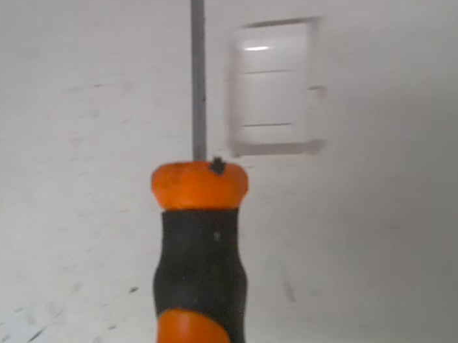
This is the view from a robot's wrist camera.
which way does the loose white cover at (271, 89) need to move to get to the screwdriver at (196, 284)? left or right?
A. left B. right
A
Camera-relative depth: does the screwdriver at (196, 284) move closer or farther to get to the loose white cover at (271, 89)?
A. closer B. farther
B
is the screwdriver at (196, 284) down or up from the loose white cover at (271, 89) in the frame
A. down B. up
A
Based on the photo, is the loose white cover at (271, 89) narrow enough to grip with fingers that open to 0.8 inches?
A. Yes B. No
B
